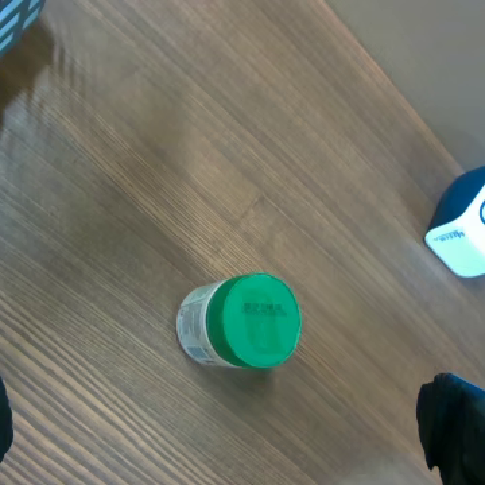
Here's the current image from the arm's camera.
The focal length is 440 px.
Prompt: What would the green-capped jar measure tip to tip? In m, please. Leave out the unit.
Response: 0.099

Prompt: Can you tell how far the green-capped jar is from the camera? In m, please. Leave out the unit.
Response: 0.297

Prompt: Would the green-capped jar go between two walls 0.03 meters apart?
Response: nope

